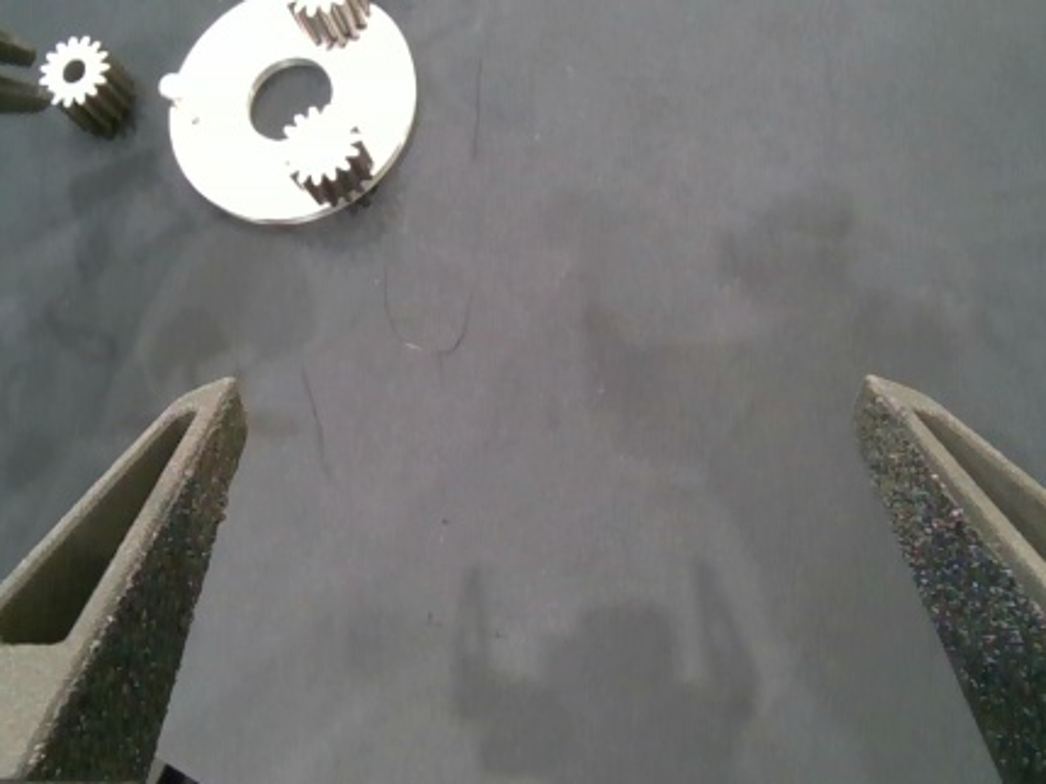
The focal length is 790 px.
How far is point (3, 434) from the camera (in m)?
0.424
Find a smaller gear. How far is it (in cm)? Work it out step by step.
Position in the image: (88, 86)
Endpoints: (66, 110), (114, 62)
Size in the image = √((114 - 66)² + (110 - 62)²) = 68 px
Real size ≈ 3.7 cm
Depth = focal length × real size / size in the image = 790 × 3.7 / 68 = 43.0 cm
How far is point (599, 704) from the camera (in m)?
0.351
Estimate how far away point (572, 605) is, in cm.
36.0
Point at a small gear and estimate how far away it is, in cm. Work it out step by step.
Position in the image: (327, 154)
Endpoints: (309, 113), (344, 201)
Size in the image = √((344 - 309)² + (201 - 113)²) = 95 px
Real size ≈ 4.5 cm
Depth = focal length × real size / size in the image = 790 × 4.5 / 95 = 37.4 cm
